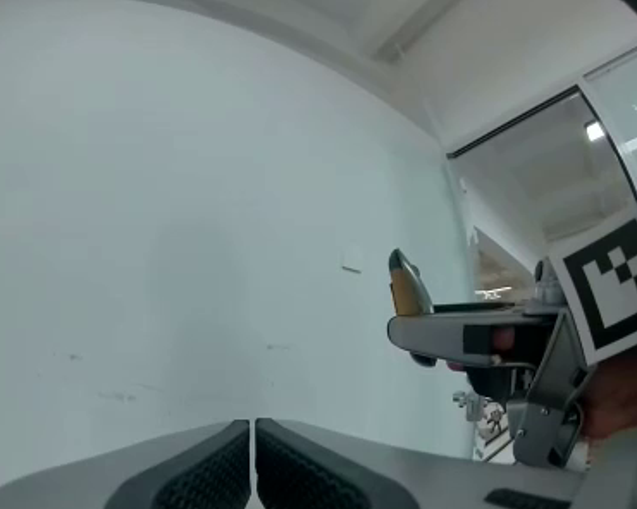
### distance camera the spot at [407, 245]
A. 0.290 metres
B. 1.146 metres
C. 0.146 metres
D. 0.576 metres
B.

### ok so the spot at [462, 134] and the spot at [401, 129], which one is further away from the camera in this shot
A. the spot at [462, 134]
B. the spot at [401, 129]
A.

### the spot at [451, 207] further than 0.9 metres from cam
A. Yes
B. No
A.

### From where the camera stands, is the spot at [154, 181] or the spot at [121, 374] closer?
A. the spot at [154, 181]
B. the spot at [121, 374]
B.

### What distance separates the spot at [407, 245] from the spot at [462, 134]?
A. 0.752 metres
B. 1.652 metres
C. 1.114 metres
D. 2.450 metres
C.

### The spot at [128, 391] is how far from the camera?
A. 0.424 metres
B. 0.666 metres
A.

